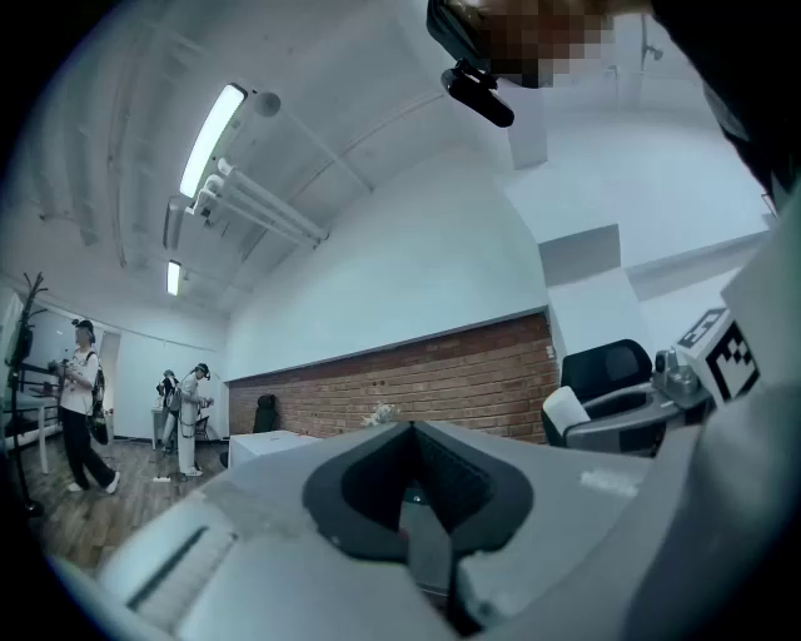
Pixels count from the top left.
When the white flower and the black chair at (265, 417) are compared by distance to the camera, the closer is the white flower.
